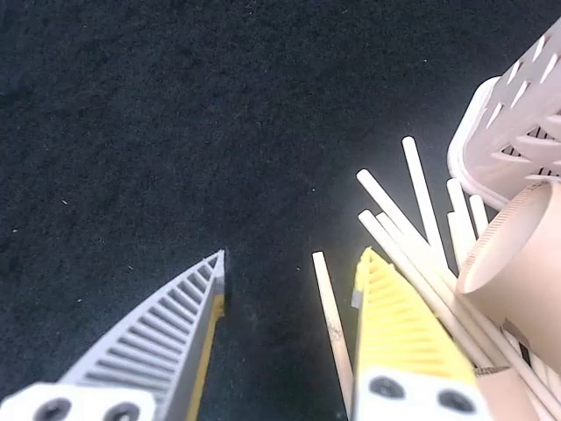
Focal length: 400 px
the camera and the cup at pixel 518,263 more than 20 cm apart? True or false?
false
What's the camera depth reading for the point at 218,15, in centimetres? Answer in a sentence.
Seen from the camera, the point at 218,15 lies at a depth of 22.2 cm.
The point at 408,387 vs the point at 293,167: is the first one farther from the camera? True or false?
false
